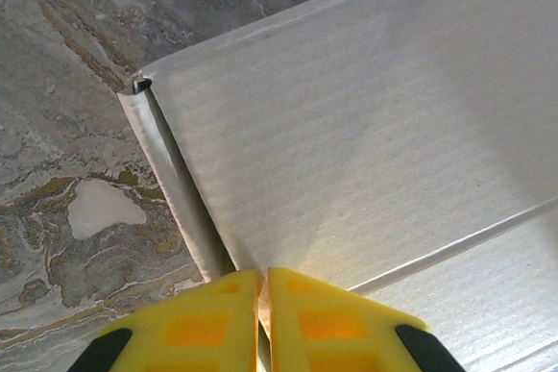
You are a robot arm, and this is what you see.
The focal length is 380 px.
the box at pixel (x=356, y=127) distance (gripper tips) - 5 centimeters
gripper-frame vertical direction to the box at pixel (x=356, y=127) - up
